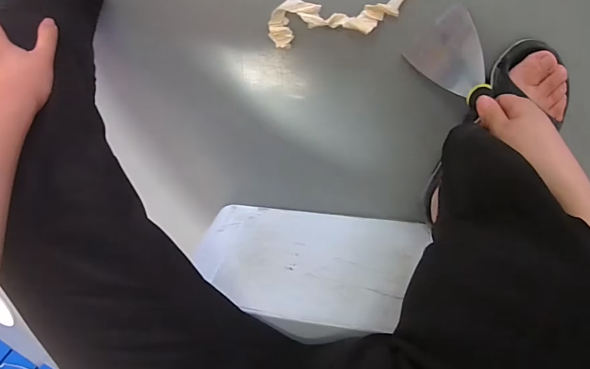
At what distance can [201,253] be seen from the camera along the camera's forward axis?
55.3cm

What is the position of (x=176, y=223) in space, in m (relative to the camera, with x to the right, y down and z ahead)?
(-0.188, 0.064, 0.642)

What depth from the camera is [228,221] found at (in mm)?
611

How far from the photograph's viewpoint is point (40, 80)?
1.205ft

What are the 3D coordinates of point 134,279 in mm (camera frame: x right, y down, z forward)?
(-162, 100, 396)

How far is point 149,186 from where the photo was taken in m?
0.62

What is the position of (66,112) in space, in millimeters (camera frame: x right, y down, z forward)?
(-237, -76, 381)

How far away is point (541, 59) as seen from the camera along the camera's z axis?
389 mm

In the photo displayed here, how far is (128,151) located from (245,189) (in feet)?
0.62

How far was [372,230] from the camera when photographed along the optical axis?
1.919 feet

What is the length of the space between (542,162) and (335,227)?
0.34 meters

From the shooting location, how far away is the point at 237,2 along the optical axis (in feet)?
1.56

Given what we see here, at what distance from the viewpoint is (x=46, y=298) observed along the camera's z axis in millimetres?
370

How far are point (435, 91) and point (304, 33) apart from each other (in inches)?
6.66

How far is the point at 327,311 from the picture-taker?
47.5 centimetres
